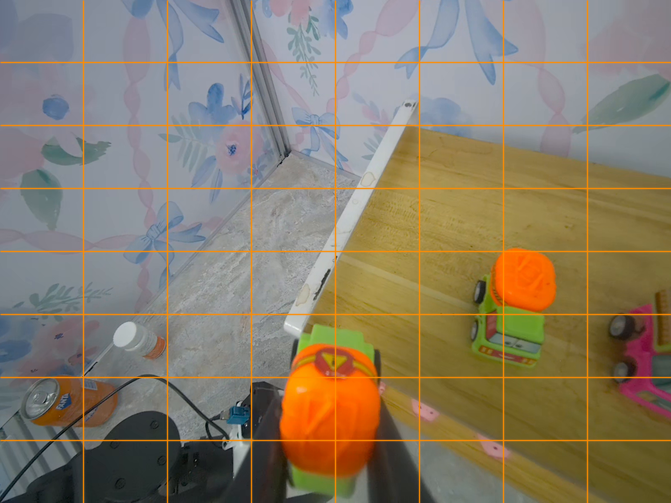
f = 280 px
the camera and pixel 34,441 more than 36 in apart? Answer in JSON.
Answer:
{"value": false}
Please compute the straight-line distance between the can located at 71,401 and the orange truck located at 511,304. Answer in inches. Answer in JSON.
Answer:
{"value_in": 22.8}
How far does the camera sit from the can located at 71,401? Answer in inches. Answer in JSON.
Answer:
{"value_in": 16.0}
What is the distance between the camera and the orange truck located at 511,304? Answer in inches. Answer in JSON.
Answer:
{"value_in": 5.5}
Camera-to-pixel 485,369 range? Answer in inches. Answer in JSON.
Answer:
{"value_in": 6.1}
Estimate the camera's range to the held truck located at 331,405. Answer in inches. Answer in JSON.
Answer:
{"value_in": 2.8}
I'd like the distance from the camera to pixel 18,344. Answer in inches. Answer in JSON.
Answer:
{"value_in": 18.0}
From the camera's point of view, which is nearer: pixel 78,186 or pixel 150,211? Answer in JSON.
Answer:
{"value": "pixel 78,186"}
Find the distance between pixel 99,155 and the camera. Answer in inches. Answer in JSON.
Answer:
{"value_in": 17.7}
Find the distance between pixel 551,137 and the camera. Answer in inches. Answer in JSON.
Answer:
{"value_in": 16.7}
